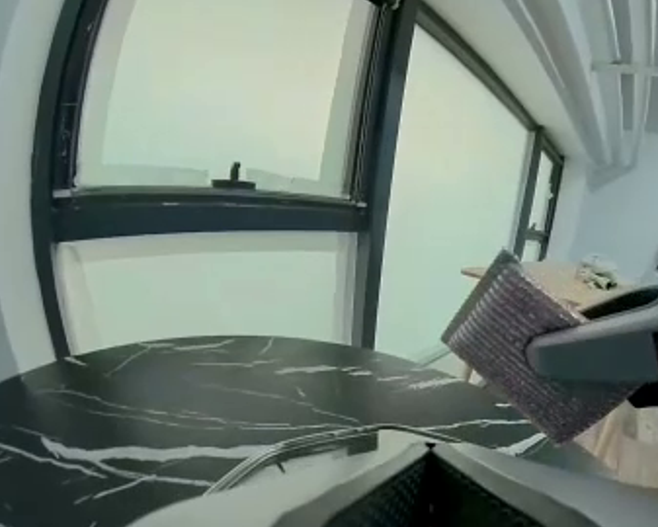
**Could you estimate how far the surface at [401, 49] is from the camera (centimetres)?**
About 89.6 cm.

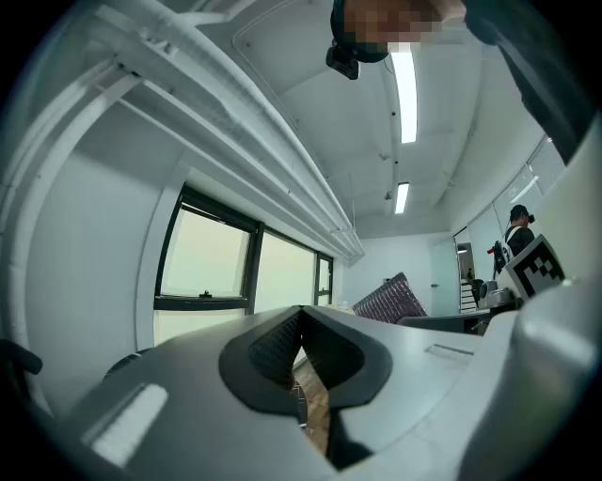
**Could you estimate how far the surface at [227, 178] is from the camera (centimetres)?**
About 95.6 cm.

